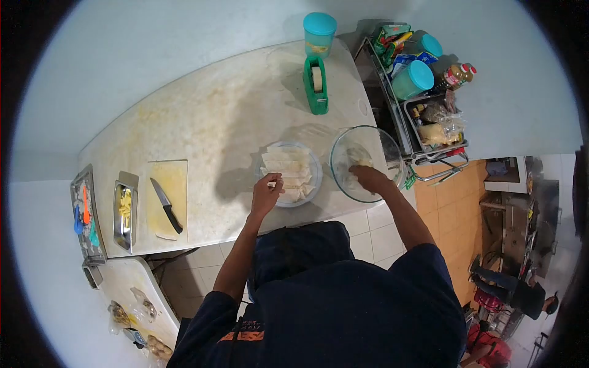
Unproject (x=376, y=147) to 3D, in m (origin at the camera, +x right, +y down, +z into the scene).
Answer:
(0.289, -0.166, 0.650)

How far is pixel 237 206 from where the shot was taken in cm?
67.2

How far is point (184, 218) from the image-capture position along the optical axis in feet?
2.166

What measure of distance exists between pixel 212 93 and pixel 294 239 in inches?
25.65

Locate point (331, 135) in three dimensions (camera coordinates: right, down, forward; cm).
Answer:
(11.9, -20.3, 65.5)

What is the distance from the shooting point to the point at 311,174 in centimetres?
64.9

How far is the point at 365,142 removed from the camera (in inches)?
25.63

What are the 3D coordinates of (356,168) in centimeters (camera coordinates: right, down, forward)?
(18.8, -7.8, 59.0)

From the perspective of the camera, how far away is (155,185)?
2.138 feet

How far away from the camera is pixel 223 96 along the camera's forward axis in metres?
0.647

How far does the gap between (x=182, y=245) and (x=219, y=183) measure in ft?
1.049

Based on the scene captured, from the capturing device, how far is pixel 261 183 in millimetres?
515

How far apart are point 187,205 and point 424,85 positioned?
3.256 ft

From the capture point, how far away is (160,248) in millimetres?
662

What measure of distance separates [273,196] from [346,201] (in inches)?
11.11

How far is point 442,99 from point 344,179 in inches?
24.76

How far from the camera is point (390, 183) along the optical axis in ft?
1.626

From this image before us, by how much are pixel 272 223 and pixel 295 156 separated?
0.245 m
